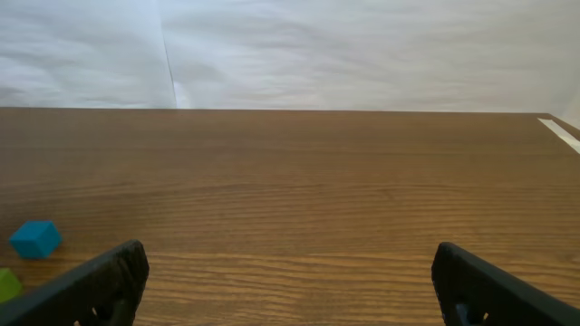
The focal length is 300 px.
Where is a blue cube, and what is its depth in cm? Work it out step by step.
Location: (37, 237)
Opposite edges: (35, 221), (35, 258)
Size in the image = 258 − 221 = 37 px
Actual size ≈ 3.8 cm
Distance = focal length × actual size / size in the image = 300 × 3.8 / 37 = 30.8 cm
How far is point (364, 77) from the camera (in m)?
0.597
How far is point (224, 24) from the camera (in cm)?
54.3
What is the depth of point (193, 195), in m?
0.396
